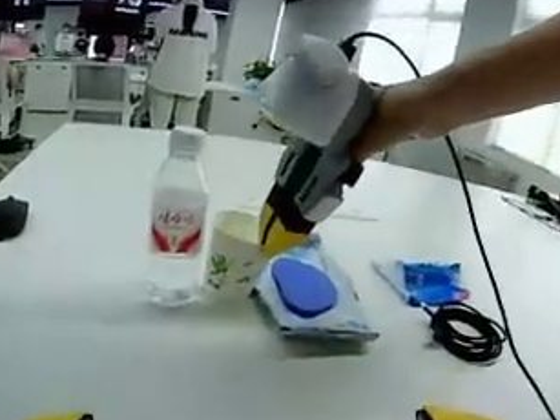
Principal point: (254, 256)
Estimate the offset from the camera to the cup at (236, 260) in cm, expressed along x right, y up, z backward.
(-1.8, -1.3, -38.0)
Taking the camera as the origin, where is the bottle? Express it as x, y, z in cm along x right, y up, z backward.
(-6.6, 5.3, -33.3)
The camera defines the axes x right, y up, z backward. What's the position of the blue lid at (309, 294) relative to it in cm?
(6.3, -5.5, -43.8)
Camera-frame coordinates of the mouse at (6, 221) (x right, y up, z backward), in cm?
(-32.6, 3.3, -42.9)
